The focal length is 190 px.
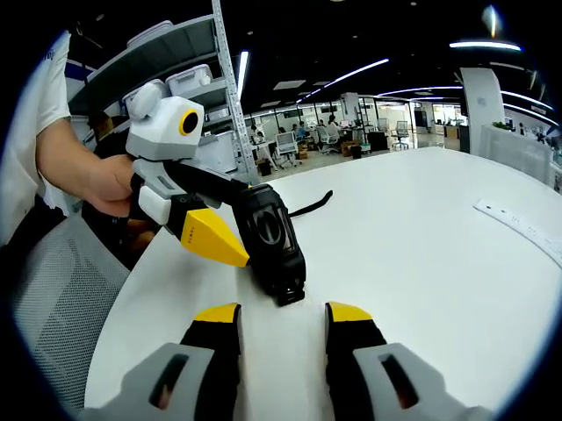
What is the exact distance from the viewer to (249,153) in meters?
0.920

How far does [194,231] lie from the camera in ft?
0.343

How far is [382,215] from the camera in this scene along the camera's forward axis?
23.4 cm

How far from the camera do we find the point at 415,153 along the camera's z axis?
1.830 ft

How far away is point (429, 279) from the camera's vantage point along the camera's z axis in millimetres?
120

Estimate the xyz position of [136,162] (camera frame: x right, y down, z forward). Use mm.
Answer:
(-128, -47, 119)

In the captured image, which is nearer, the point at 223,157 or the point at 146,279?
the point at 146,279

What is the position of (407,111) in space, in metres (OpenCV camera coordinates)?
(4.151, -3.552, 4.524)

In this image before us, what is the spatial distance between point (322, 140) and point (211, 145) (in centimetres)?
421.1

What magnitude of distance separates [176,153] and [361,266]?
21.5 centimetres

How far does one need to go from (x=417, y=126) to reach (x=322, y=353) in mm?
6802

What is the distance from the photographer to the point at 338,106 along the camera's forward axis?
16.736 feet

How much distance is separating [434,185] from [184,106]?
42.2 cm

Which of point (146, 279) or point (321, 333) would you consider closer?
point (321, 333)

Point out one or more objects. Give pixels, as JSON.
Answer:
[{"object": "mesh chair", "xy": [53, 299]}, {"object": "shelving rack", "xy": [176, 45]}]

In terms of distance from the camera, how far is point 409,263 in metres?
0.145

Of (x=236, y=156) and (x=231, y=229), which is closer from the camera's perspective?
(x=231, y=229)

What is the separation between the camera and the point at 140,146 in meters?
0.124
